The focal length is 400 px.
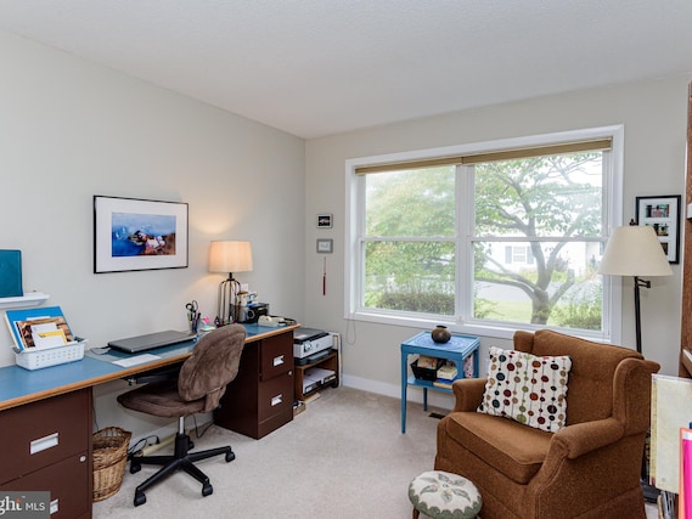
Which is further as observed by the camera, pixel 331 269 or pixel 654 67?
pixel 331 269

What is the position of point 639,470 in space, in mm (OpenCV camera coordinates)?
(1437, 1037, 1942)

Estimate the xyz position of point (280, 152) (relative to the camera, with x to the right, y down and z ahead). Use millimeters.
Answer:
(-642, -1051, 3971)

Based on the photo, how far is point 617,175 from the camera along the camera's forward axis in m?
2.79

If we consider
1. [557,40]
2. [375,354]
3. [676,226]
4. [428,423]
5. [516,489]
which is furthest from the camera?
[375,354]

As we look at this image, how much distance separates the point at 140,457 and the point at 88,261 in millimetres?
1279

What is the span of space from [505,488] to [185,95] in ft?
10.7

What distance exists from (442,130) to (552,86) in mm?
917

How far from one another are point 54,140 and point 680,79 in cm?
391

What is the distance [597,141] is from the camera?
286 cm

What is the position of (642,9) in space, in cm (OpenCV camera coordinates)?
(142, -120, 189)

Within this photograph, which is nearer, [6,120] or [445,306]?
[6,120]

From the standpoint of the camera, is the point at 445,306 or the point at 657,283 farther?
the point at 445,306

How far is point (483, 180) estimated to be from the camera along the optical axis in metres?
3.41

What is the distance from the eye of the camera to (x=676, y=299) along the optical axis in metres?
2.63

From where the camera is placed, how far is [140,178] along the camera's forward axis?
283 centimetres

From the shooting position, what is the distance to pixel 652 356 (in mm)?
2712

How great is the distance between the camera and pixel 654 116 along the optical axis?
2.66 metres

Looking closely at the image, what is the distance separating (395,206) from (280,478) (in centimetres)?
251

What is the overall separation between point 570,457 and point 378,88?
251 cm

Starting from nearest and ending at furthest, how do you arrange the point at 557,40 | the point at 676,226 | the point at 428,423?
the point at 557,40 < the point at 676,226 < the point at 428,423

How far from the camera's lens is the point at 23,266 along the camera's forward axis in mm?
2285

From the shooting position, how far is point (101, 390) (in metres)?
2.62
